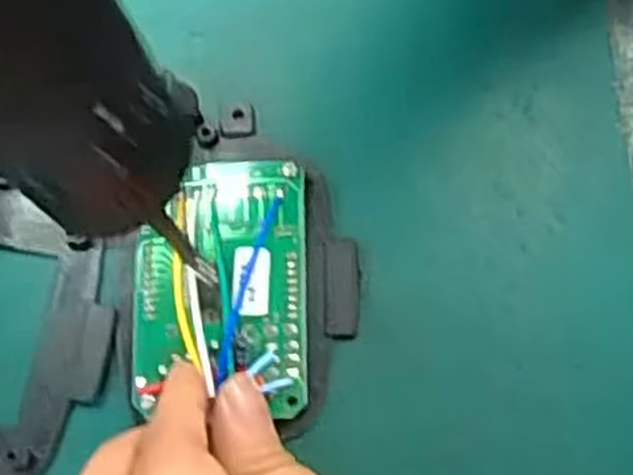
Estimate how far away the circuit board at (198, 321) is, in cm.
25.6
